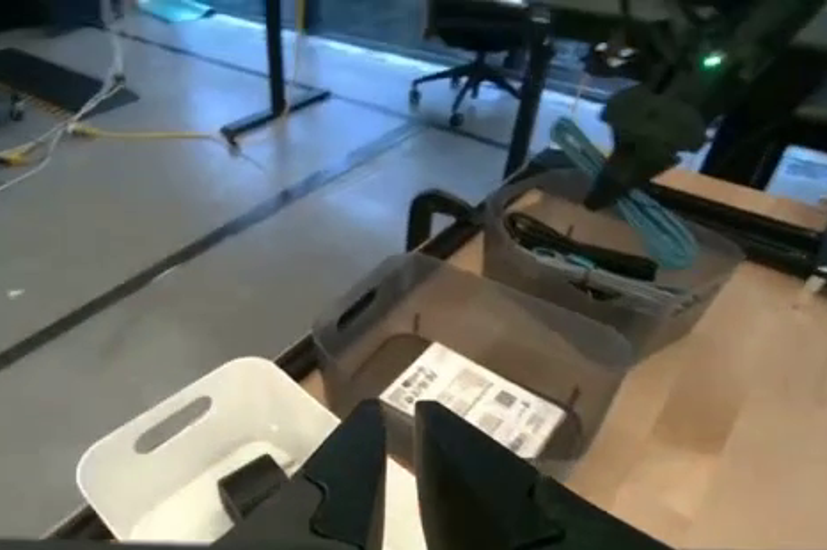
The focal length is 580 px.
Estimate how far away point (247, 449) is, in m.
0.42
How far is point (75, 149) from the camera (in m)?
2.84
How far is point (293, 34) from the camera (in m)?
4.11
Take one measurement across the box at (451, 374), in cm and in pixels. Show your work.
True size: about 21.6 cm
Endpoints: (317, 321), (596, 431)
Size in the image = sqrt((596 - 317)^2 + (431 - 321)^2) = 300 px
